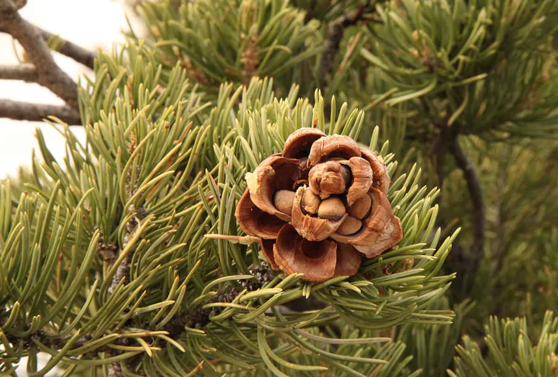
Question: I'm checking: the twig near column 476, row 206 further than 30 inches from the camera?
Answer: Nope.

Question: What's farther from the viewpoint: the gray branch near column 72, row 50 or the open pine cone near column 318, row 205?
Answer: gray branch

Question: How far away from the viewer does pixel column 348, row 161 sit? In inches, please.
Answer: 10.6

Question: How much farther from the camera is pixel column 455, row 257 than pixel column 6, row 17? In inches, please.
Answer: 6.1

